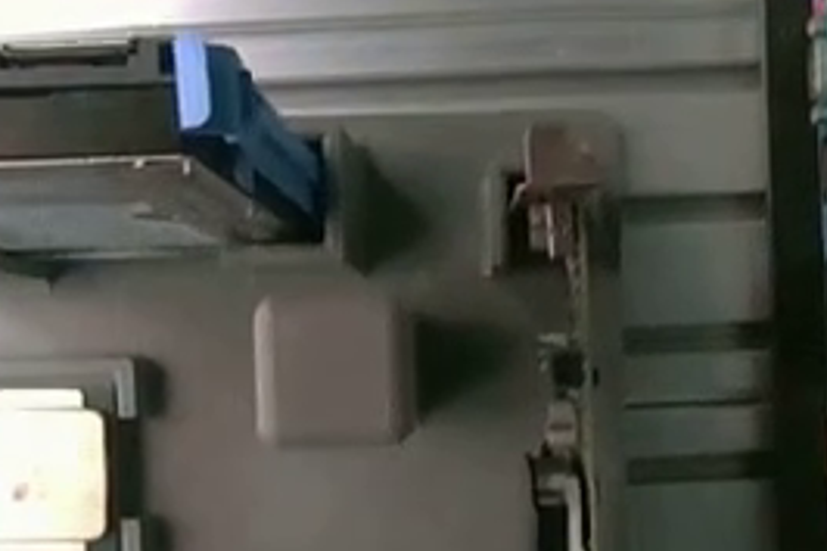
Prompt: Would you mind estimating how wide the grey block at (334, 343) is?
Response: 2.9 centimeters

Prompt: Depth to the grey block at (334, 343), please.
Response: 23.0 centimeters

